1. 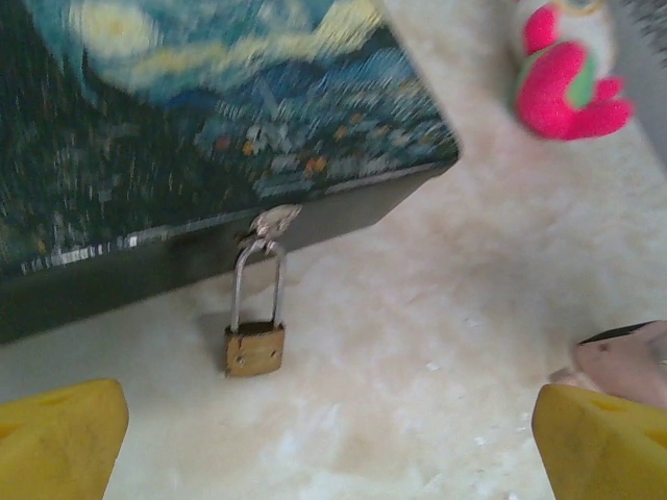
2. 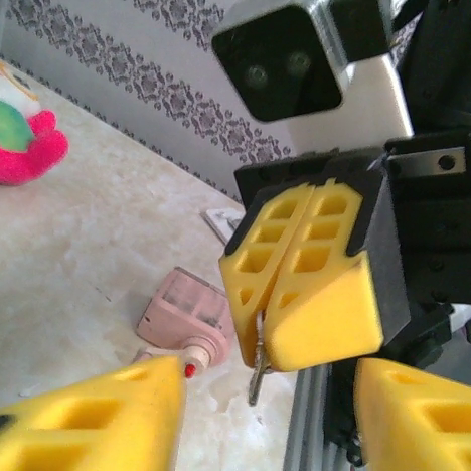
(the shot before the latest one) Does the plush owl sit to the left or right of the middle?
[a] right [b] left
[a] right
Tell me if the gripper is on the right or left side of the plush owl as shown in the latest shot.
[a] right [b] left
[a] right
